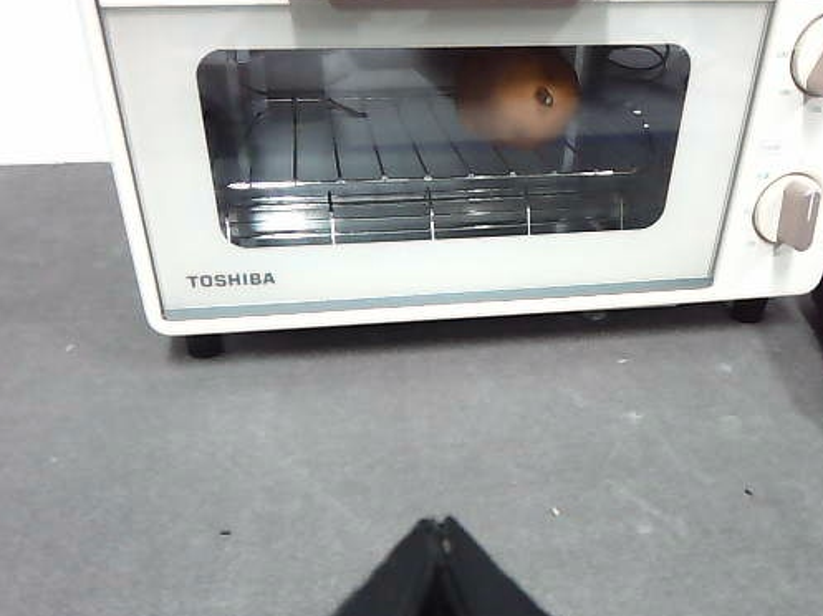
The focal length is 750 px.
Question: Suppose you drive the end effector forward by 100 mm. Would you still come up short of the oven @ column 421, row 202? Yes or no?
Answer: yes

Question: The oven, left or right of the fingertips, and how much? No need to be exact. Reply in plain English.
Answer: Centering the tool tip on the oven calls for a sideways translation of 8 mm left.

Question: Gripper frame: the oven's up/down offset from the tool axis? No need to be exact. Reply in plain English.
Answer: On the wrist cam picture, the oven is away from where the fingers aim, vertically, by 29 mm up.

